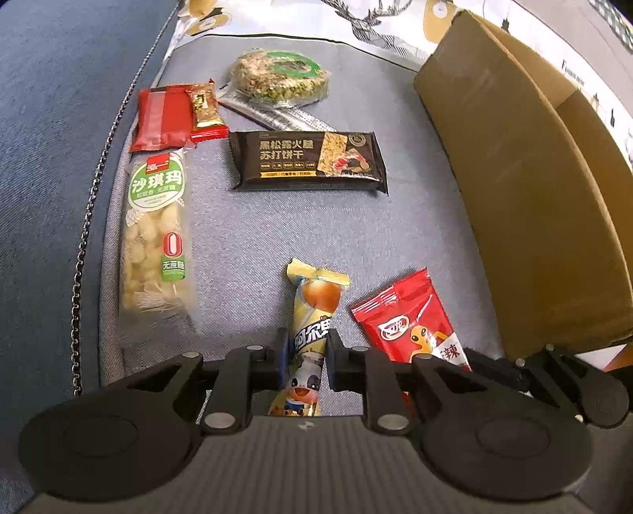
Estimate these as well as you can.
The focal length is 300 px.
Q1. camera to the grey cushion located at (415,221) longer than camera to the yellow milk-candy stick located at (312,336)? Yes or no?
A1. yes

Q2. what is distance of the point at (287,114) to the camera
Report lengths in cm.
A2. about 22.6cm

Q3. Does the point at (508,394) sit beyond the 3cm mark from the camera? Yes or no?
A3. yes

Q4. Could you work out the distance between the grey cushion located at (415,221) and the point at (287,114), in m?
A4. about 0.138m

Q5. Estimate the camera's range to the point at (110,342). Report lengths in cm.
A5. about 14.3cm

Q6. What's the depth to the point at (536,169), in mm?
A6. about 164mm

